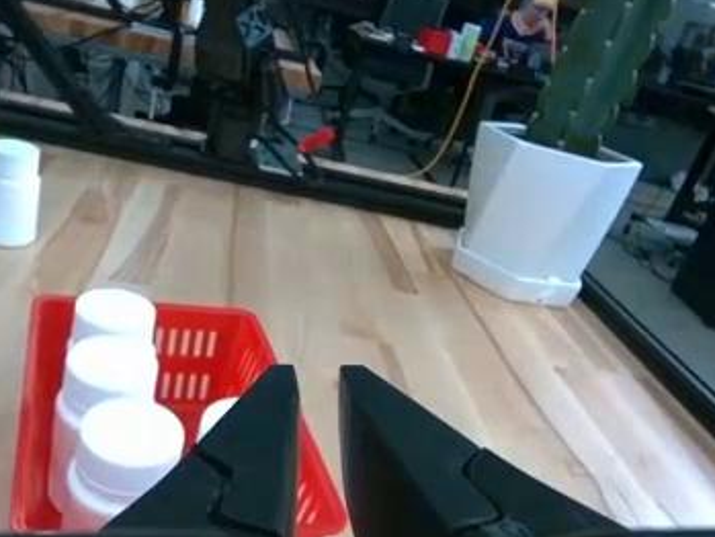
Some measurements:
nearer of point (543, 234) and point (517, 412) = point (517, 412)
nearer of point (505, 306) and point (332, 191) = point (505, 306)
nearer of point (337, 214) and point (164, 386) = point (164, 386)
